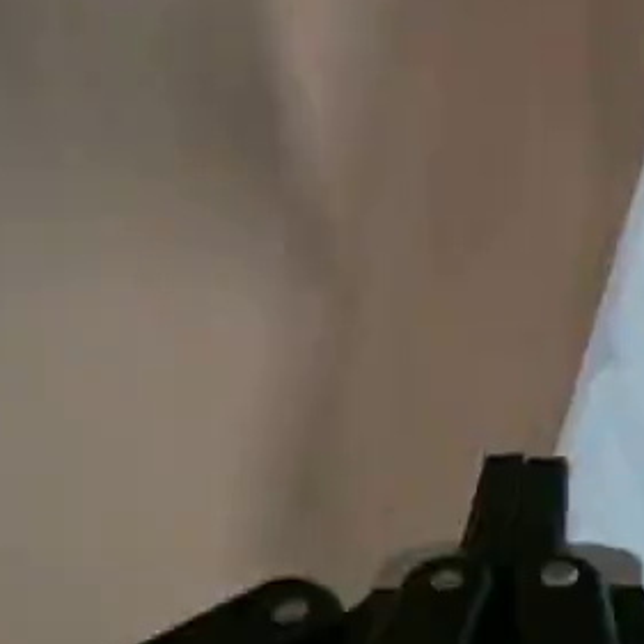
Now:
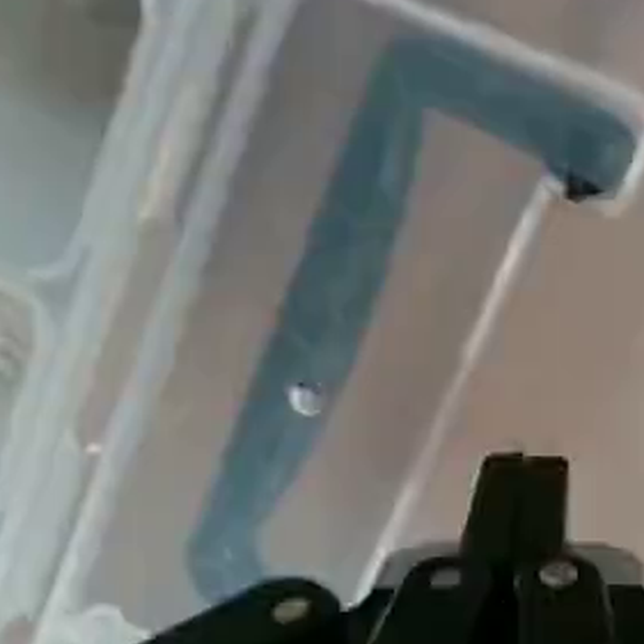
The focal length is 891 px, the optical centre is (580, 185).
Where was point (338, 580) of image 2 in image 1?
out of view
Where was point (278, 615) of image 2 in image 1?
on the gripper
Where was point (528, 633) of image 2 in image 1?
on the gripper
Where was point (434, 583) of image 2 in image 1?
on the gripper
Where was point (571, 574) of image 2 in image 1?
on the gripper
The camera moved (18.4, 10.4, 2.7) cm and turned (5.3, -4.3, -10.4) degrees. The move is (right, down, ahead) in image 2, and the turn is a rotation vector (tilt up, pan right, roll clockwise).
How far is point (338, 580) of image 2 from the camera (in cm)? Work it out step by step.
Same point in image 1: out of view, so can't triangulate
Depth by eye ≈ 25.4 cm
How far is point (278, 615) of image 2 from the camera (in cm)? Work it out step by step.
Same point in image 1: it moves with the camera, so can't triangulate
Depth by eye ≈ 10.1 cm
